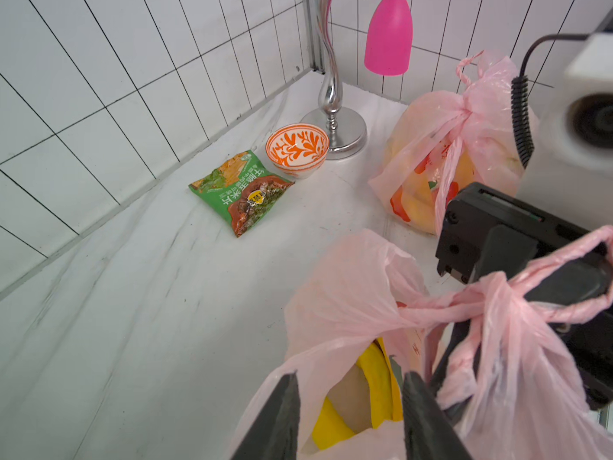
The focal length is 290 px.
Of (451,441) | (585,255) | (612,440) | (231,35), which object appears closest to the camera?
(451,441)

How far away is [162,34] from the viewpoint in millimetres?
527

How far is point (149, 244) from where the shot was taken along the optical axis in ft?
1.64

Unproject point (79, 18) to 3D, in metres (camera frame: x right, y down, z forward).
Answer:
(-0.318, -0.282, 0.448)

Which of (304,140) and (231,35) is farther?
(231,35)

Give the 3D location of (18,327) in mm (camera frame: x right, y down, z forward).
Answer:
(-379, 120, 445)

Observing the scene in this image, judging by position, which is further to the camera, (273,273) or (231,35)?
(231,35)

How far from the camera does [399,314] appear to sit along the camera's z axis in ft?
0.40

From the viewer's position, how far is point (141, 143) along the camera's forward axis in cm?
59.2

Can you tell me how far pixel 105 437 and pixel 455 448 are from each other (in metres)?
0.42

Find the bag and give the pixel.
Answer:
(343, 283)

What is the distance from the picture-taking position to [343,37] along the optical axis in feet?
2.35

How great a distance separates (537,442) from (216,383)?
354 mm

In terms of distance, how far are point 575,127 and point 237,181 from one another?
1.598 ft

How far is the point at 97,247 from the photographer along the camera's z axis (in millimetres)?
505

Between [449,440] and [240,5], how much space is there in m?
0.73

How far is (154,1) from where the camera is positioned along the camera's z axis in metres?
0.50

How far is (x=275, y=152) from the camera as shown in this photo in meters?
0.54

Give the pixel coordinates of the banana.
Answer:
(382, 377)
